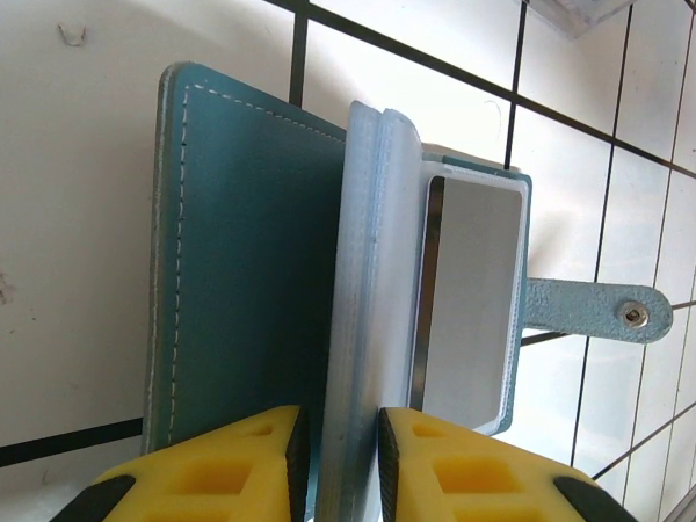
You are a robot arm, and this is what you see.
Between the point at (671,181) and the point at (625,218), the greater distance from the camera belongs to the point at (671,181).
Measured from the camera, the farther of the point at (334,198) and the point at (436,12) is the point at (436,12).
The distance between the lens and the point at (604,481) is 30 cm.
